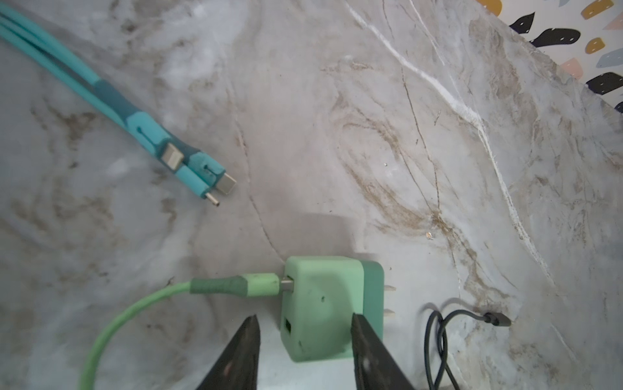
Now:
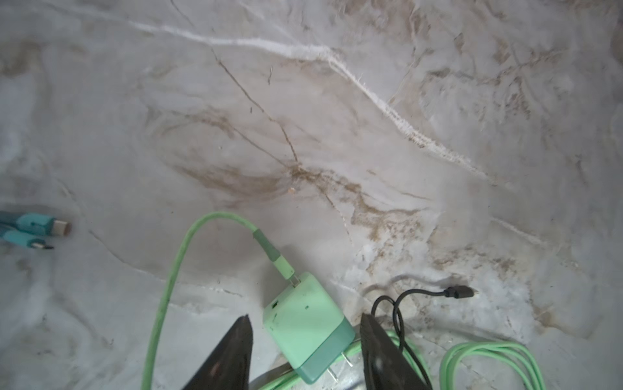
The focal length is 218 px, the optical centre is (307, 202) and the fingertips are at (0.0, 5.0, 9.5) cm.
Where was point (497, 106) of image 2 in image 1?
[569, 227]
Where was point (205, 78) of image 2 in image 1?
[390, 92]
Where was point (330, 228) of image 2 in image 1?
[448, 285]
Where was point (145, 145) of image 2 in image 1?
[326, 129]
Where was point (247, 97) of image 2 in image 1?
[417, 128]
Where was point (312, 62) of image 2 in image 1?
[467, 123]
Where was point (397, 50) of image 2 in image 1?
[521, 146]
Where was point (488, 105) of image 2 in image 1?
[564, 224]
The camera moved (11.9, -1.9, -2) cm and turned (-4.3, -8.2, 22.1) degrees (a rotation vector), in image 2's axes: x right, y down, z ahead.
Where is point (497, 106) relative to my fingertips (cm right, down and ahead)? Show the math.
Match in image 1: (569, 227)
Lens distortion: small
Without the rotation = (569, 227) rotated by (4.3, 8.2, -22.1) degrees = (650, 84)
Parallax in x = 650 - 497 = 153 px
Pixels from centre = 650 - 307 = 343 px
Depth = (focal length * move right - pixels from centre * move ahead) / parallax = (218 * 11.9 - 343 * (-2)) / 153 = (2594.2 - (-686)) / 153 = 3280.2 / 153 = 21.4 cm
Right of the camera ≈ 18.7 cm
Down from the camera ≈ -8.9 cm
From the fingertips = (right, down, depth) - fingertips = (18.7, -8.9, 21.4) - (0.0, 5.0, 9.5) = (18.7, -13.9, 11.9) cm
Between the fingers? no
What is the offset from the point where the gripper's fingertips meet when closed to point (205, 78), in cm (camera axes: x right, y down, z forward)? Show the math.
Match in image 1: (390, 92)
Lens distortion: small
Without the rotation = (390, 92) rotated by (4.3, 8.2, -22.1) degrees = (375, 32)
Parallax in x = 375 - 205 = 170 px
Pixels from centre = 375 - 307 = 68 px
Depth = (focal length * move right - pixels from centre * move ahead) / parallax = (218 * 11.9 - 68 * (-2)) / 170 = (2594.2 - (-136)) / 170 = 2730.2 / 170 = 16.1 cm
Right of the camera ≈ -7.6 cm
Down from the camera ≈ -8.6 cm
From the fingertips = (right, down, depth) - fingertips = (-7.6, -8.6, 16.1) - (0.0, 5.0, 9.5) = (-7.6, -13.6, 6.6) cm
Between the fingers? no
